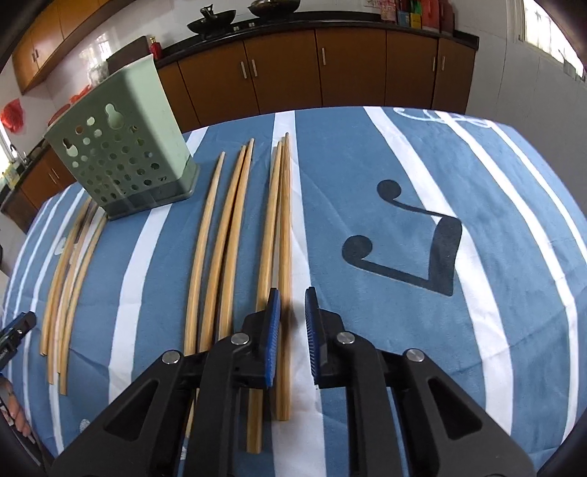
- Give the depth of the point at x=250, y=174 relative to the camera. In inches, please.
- ~8.5 in
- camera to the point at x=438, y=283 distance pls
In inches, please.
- ~5.0 in
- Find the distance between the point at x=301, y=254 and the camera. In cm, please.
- ~15.5 cm
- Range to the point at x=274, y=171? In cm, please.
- ~20.8 cm
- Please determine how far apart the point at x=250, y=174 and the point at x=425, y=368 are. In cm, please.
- ~21.0 cm
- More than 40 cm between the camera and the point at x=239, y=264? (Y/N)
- N
